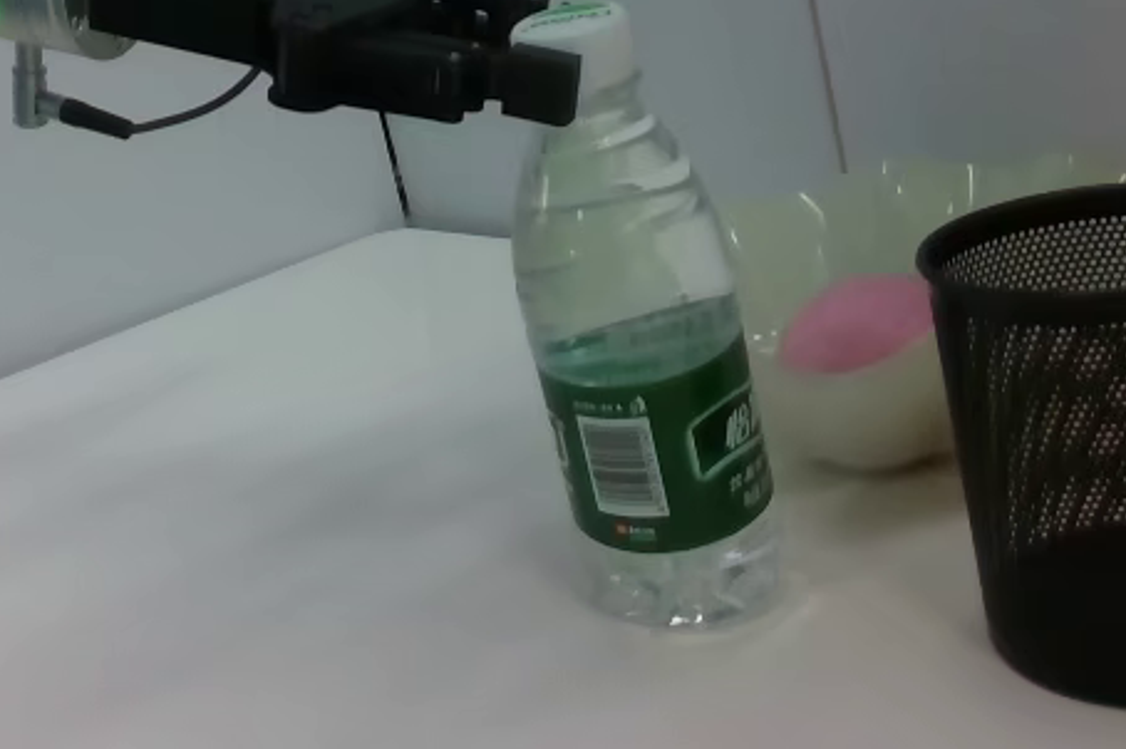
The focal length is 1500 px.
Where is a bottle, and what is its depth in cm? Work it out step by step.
Pixel: (623, 266)
Endpoints: (556, 7), (710, 625)
Apparent size = sqrt((710 - 556)^2 + (625 - 7)^2) = 637 px
Actual size: about 18.0 cm
Distance from the camera = focal length * actual size / apparent size = 1500 * 18.0 / 637 = 42.4 cm
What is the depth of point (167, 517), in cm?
60.5
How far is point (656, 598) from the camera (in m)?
0.43
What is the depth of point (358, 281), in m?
0.90
